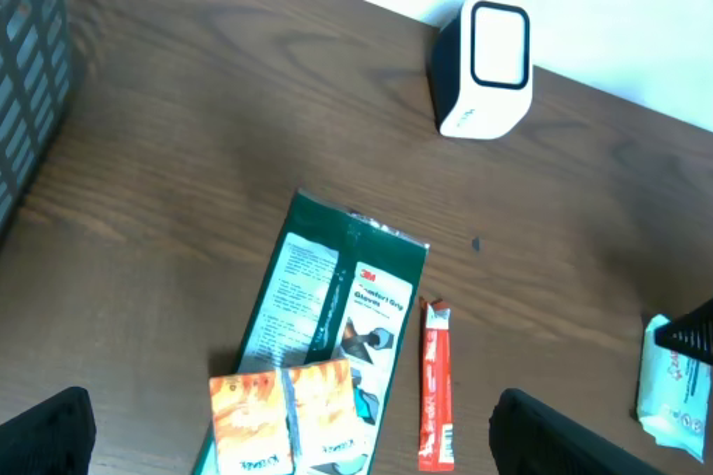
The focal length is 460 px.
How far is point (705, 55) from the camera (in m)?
0.528
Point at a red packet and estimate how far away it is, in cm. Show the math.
Pixel: (436, 415)
Opposite edges: (436, 301), (436, 471)
Apparent span = 471 − 301 = 170 px
Physical span ≈ 14.9 cm
Distance = focal length × physical span ÷ apparent span = 460 × 14.9 ÷ 170 = 40.3 cm
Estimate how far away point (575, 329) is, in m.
0.478
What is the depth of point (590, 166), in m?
0.553
